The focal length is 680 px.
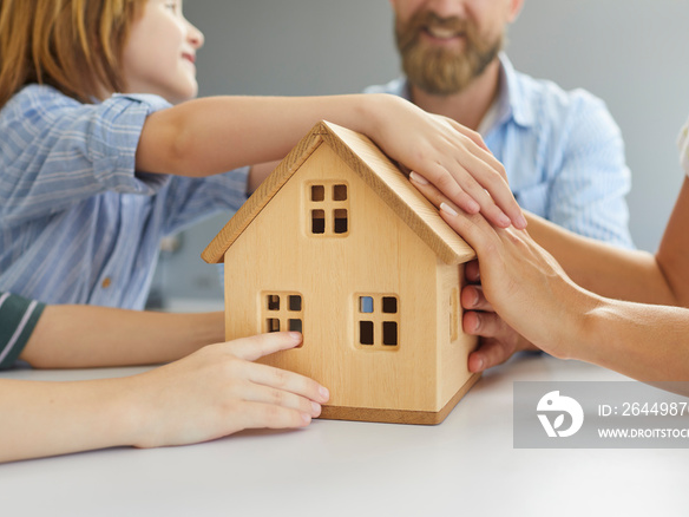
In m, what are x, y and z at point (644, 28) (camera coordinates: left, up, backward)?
(-1.19, 0.91, -2.73)

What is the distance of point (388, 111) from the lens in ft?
2.36

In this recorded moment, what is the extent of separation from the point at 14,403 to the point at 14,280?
0.71 m

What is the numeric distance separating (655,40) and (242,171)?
2.19m

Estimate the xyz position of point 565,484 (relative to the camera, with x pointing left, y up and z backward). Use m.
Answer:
(-0.16, -0.16, -0.50)

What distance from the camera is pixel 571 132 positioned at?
5.56ft

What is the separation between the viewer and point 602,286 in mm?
978

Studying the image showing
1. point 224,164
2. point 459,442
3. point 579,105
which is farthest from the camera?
point 579,105

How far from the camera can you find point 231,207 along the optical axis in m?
1.28

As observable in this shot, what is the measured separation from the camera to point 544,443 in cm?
59

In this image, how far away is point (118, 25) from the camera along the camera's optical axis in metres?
1.25

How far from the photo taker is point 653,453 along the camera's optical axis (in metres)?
0.56

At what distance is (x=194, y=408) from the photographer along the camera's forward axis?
0.59 m

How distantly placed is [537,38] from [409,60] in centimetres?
124

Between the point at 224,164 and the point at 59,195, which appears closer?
the point at 224,164

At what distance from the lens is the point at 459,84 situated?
5.93ft

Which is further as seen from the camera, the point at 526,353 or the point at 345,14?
the point at 345,14

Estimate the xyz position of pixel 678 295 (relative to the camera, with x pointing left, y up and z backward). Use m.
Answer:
(-0.49, -0.05, -1.02)

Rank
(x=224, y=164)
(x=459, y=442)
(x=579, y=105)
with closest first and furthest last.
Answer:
(x=459, y=442) < (x=224, y=164) < (x=579, y=105)

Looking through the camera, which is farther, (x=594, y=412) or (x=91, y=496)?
(x=594, y=412)

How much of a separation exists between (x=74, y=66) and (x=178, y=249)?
222cm

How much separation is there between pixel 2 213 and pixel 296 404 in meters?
0.77

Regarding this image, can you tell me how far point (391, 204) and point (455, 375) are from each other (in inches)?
7.9
